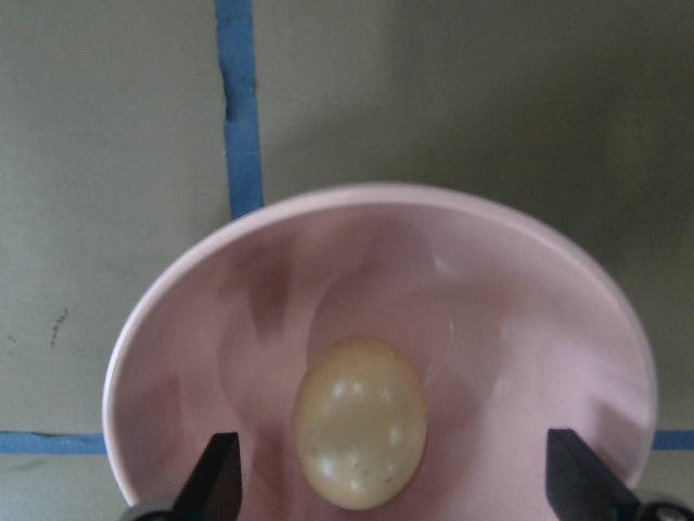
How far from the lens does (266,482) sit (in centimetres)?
16.6

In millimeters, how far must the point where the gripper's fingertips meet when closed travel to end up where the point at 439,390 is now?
28

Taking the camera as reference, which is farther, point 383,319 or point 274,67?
point 383,319

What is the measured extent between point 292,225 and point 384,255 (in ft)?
0.12

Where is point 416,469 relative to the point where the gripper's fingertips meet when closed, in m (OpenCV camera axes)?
(0.011, 0.016, 0.017)

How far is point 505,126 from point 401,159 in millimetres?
32

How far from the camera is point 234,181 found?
153 millimetres

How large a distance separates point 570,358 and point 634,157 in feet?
0.22

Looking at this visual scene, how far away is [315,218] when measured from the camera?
13.7 centimetres

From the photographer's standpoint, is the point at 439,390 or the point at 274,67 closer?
the point at 274,67

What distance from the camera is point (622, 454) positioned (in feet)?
0.42

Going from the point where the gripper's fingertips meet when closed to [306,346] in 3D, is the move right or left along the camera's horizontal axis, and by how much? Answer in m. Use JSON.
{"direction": "left", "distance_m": 0.027}

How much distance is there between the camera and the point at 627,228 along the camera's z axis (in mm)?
162

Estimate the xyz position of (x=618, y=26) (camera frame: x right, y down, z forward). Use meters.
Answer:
(0.074, -0.065, 0.139)

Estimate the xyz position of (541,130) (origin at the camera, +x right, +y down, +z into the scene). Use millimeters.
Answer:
(57, -38, 150)

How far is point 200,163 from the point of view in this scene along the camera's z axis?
0.497 feet

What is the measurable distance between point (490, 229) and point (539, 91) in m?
0.06

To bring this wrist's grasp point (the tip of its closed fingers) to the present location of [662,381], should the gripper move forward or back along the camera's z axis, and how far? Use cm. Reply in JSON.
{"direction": "forward", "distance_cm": 2.5}

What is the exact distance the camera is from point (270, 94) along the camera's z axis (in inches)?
5.69

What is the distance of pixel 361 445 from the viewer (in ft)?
0.49

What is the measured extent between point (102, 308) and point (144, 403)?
5.5 cm

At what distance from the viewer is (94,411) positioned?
189 millimetres

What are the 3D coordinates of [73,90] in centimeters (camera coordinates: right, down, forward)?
(-8.1, -4.9, 14.5)

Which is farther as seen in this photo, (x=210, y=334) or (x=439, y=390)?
(x=439, y=390)

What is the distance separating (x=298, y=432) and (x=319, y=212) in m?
0.09
